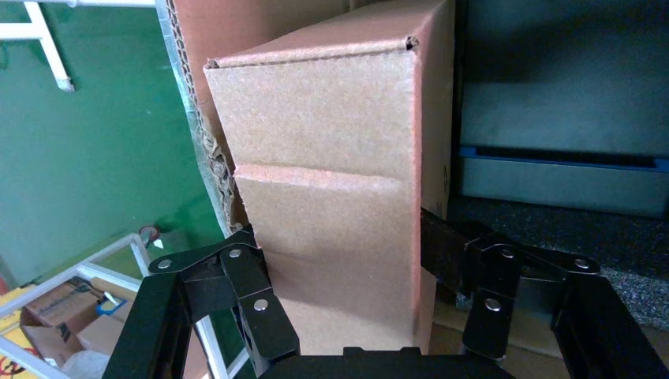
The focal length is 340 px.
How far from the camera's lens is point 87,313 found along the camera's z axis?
126.1 centimetres

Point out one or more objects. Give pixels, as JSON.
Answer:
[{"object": "small box", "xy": [330, 190]}]

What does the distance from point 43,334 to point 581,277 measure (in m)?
1.610

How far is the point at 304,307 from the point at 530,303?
0.268ft

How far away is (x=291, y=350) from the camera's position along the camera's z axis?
0.263ft

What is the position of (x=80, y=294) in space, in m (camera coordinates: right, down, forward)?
(-0.997, 0.392, 1.328)

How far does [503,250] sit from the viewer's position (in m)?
0.122

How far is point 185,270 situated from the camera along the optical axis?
0.112 metres

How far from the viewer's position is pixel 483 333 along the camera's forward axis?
0.083 m

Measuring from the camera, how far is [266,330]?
0.086 metres

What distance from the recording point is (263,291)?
100 millimetres

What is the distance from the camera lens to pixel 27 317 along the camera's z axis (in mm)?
1229

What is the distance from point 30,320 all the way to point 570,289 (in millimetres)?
1669

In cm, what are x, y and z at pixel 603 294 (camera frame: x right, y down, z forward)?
(7.7, 2.9, 9.8)
